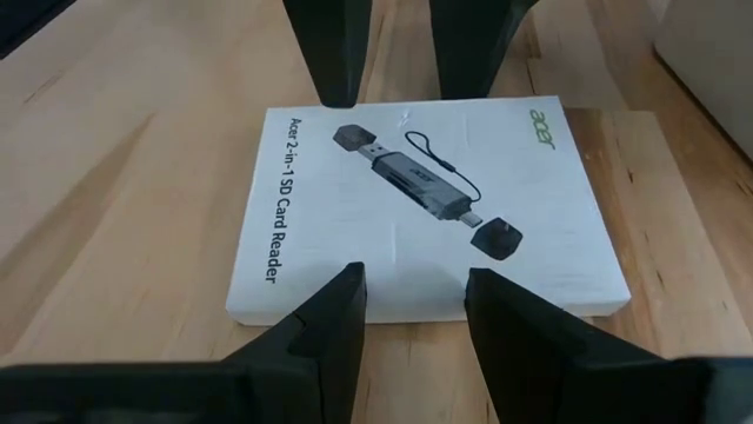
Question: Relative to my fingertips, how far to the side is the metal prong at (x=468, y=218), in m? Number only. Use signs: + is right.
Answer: 0.016

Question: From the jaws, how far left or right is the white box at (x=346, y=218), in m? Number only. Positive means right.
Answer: -0.022

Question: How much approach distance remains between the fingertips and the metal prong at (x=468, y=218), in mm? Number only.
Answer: 17

